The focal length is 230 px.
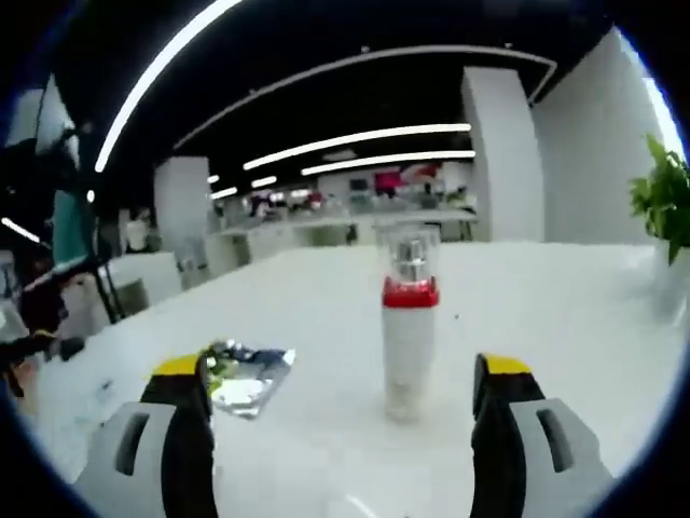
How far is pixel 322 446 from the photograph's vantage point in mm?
135

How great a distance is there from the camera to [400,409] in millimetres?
169

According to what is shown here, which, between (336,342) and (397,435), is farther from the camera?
(336,342)

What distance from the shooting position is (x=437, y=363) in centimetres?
27.2

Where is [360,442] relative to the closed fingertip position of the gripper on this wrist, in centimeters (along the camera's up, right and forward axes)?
(-9.4, 0.3, 1.2)

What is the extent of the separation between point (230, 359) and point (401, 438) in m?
0.237

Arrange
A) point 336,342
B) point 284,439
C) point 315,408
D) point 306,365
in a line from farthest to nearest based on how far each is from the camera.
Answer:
1. point 336,342
2. point 306,365
3. point 315,408
4. point 284,439

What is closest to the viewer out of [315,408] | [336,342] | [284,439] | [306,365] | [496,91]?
[284,439]

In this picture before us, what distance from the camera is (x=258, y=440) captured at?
0.131m

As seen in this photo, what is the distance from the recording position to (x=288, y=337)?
0.371 meters

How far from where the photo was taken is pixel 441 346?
1.068 feet

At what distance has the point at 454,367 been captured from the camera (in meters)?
0.254

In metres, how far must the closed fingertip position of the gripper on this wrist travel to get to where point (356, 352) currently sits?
0.211

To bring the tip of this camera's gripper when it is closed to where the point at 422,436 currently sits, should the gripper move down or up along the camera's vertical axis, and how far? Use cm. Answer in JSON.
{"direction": "down", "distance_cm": 9.5}

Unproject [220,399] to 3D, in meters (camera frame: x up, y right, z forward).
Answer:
(-0.145, -0.125, 0.176)

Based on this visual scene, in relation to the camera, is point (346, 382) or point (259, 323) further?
point (259, 323)

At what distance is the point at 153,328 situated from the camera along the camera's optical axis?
31.2 centimetres

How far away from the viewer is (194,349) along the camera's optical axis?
0.904 feet

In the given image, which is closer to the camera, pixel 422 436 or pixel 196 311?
pixel 422 436

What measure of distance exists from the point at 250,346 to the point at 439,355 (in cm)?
28.6

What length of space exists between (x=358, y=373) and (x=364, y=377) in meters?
0.010

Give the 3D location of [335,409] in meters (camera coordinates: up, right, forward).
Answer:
(-0.147, -0.007, 0.187)

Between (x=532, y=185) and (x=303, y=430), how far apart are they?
2684mm

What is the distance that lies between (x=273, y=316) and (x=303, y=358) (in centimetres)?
21.1

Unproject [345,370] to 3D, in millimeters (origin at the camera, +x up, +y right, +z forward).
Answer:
(-143, 3, 266)

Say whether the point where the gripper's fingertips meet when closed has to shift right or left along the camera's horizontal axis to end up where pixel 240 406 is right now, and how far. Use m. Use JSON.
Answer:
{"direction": "left", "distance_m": 0.111}

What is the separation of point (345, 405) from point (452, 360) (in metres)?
0.171
